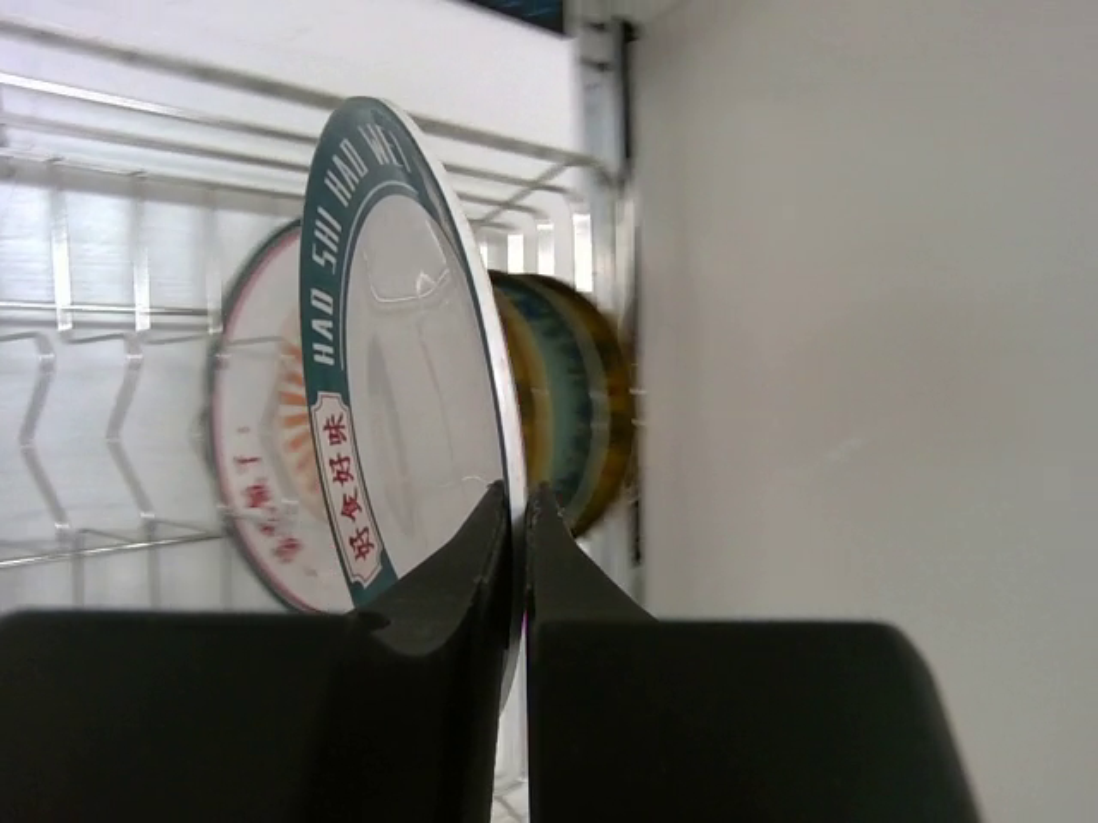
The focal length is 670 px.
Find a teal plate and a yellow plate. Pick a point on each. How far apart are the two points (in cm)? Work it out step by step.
Teal plate: pixel (567, 395), depth ≈ 33.1 cm
Yellow plate: pixel (609, 412), depth ≈ 33.0 cm
Offset across the image ≈ 2.3 cm
Depth offset = 33.1 - 33.0 = 0.1 cm
Distance = √(offset across the image² + depth offset²) = √(2.3² + 0.1²) = 2.3 cm
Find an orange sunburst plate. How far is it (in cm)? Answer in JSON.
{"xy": [258, 463], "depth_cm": 32.9}
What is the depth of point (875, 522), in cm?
42.0
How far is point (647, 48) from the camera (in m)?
0.54
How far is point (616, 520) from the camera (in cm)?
58.2
